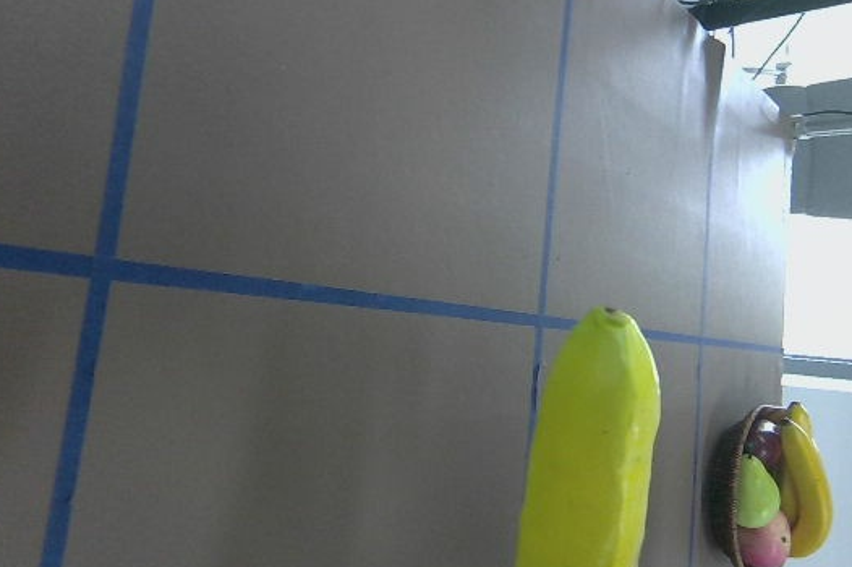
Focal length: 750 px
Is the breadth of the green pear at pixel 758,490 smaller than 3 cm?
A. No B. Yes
A
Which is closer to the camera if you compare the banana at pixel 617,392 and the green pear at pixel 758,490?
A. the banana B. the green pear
A
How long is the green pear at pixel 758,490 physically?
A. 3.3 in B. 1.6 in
A
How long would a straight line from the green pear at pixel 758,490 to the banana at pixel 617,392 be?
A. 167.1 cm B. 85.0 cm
B
